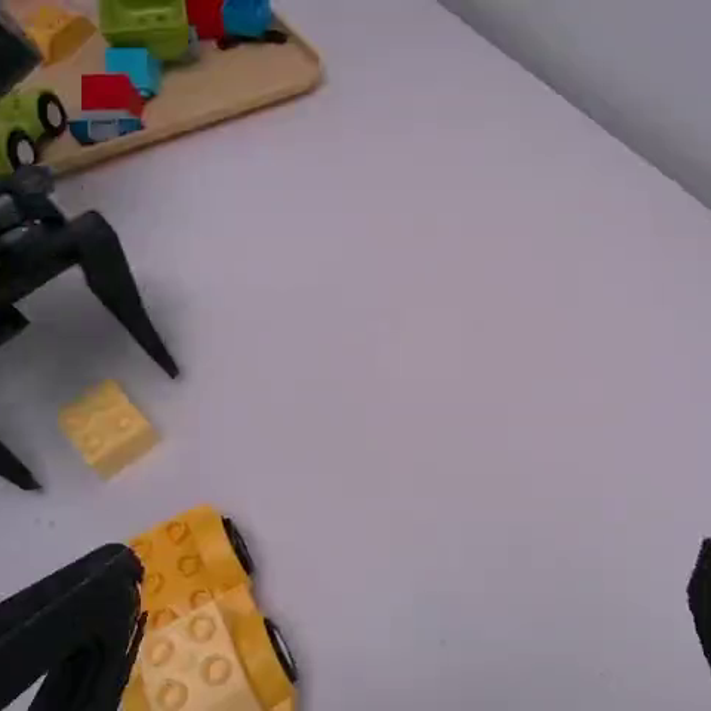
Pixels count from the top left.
Query: If the yellow toy car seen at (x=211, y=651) were knocked straight sideways toward the closer of the photo's left and right edges, which edge would it head for, right or left? Return JSON.
Result: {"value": "left"}
Query: Suppose the pale yellow block seen at (x=108, y=430) gets flicked horizontally so it crosses the whole picture before leaving. Does it go right or left? Return JSON.
Result: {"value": "right"}
Query: If you stood in front of the camera looking at it, would the pale yellow block seen at (x=108, y=430) be on your left? Return JSON.
Result: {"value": "no"}
Query: Would you agree or disagree with calling it a mistake to say the yellow toy car is left of the gripper from the camera's view? Return JSON.
Result: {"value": "disagree"}
